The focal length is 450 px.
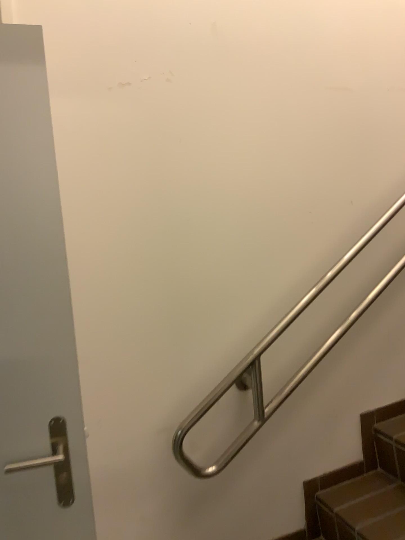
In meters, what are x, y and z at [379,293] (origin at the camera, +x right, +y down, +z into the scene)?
(0.66, 0.11, 1.67)

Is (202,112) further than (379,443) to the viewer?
No

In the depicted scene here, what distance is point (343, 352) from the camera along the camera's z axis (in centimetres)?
165

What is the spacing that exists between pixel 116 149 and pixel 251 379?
0.81 meters

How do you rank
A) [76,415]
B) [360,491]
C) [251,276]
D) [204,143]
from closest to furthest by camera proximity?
1. [76,415]
2. [204,143]
3. [251,276]
4. [360,491]

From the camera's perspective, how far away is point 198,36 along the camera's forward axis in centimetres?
135

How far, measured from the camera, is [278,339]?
4.99ft

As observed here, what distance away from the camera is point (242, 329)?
4.84 ft

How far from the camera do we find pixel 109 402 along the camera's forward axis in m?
1.32

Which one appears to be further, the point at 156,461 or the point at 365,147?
the point at 365,147

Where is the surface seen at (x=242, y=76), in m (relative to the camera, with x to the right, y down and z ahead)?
(0.13, -0.59, 1.42)

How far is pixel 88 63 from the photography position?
1.23 m

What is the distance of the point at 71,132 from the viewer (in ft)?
4.02

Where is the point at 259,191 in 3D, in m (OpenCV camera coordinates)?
(0.19, -0.23, 1.47)

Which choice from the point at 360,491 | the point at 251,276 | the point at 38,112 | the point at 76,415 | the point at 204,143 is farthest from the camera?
the point at 360,491

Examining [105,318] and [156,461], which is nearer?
[105,318]

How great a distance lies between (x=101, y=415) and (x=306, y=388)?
72 centimetres

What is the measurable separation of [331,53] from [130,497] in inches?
62.1

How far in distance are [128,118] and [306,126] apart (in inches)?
23.9

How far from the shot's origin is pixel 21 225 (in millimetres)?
1038

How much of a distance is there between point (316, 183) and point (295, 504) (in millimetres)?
1135

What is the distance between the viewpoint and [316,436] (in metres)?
1.62

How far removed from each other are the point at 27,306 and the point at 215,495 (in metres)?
0.90
